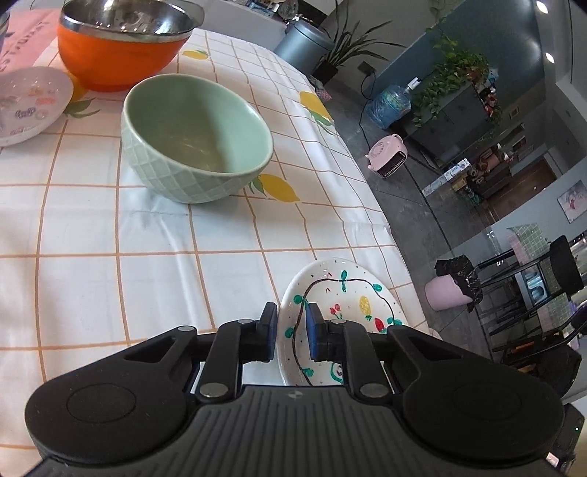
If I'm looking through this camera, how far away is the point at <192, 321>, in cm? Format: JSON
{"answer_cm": 13.8}
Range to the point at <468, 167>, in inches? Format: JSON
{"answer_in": 110.0}
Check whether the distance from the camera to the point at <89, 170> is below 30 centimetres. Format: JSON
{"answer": true}
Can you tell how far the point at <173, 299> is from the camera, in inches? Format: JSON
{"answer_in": 5.4}
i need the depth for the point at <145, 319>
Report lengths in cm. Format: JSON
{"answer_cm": 12.2}
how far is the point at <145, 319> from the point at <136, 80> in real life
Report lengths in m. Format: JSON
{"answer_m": 0.182}
